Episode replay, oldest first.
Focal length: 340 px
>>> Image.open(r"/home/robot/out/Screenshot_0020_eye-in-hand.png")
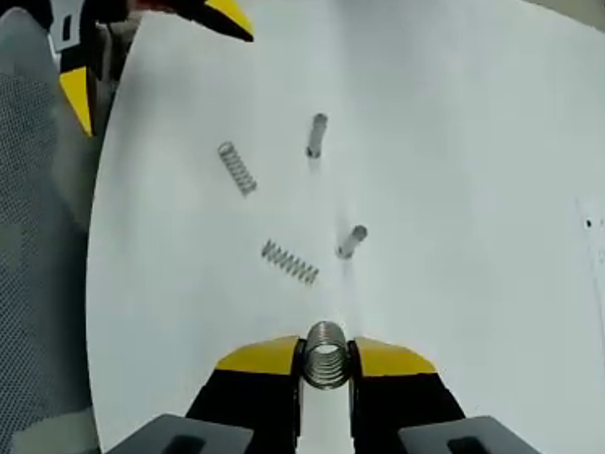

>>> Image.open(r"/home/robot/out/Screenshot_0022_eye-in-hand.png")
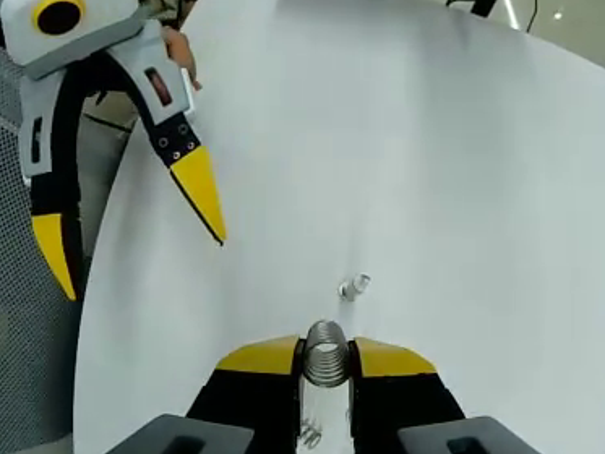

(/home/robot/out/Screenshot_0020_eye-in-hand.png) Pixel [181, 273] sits 29 centimetres from the camera.
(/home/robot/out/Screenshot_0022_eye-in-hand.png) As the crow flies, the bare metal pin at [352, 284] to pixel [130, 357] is 19 centimetres.
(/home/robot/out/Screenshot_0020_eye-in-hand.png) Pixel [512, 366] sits 28 centimetres from the camera.
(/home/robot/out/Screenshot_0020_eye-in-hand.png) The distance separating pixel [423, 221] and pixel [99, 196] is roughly 32 centimetres.
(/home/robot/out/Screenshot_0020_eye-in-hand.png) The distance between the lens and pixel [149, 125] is 33 centimetres.
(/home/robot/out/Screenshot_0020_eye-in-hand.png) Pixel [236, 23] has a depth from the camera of 21 centimetres.
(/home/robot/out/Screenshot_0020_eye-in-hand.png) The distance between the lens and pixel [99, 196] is 30 centimetres.
